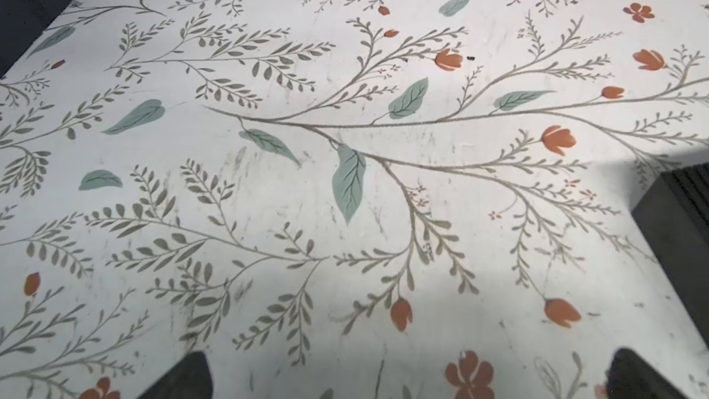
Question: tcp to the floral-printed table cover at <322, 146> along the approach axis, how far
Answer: 11.5 centimetres

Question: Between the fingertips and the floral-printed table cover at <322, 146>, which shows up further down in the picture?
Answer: the fingertips

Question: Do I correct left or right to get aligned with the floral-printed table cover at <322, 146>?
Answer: left

